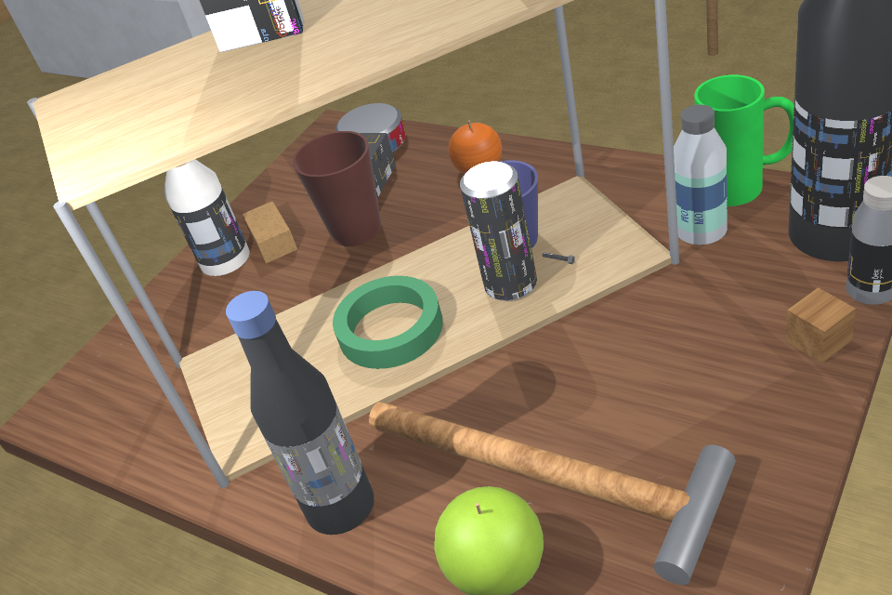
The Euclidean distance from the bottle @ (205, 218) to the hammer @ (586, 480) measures 20 inches.
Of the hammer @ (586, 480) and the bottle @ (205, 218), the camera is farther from the bottle.
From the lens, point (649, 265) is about 37 inches away.
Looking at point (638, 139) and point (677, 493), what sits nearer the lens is point (677, 493).
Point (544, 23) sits 112 inches from the camera.
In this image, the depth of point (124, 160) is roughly 26 inches.
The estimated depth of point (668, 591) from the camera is 27 inches.
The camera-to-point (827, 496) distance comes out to 28 inches.
